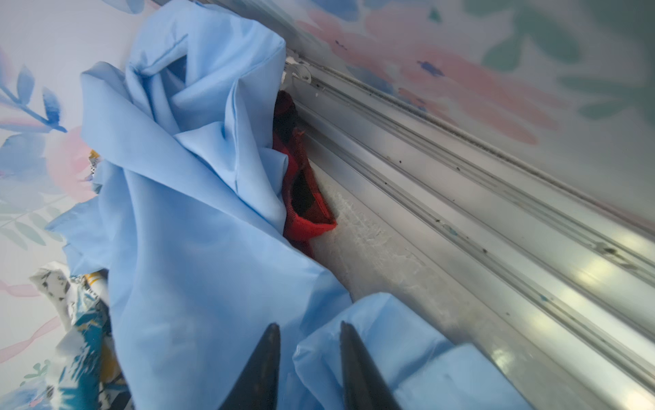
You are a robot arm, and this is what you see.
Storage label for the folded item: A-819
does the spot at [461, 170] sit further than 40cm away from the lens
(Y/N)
N.
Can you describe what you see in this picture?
Crumpled light blue cloth lies beside a grooved metal track, with something red tucked behind it, patterned fabric at the lower left, floral-patterned surfaces around it and two dark gripper fingers at the bottom edge.
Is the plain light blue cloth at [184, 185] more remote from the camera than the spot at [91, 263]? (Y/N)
N.
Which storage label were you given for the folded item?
Label A-819
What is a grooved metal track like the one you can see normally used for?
It normally guides a sliding door or panel as it moves.
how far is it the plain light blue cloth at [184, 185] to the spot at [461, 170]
Approximately 19.9cm.
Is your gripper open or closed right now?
It looks slightly open, with a narrow gap between the two dark fingers.
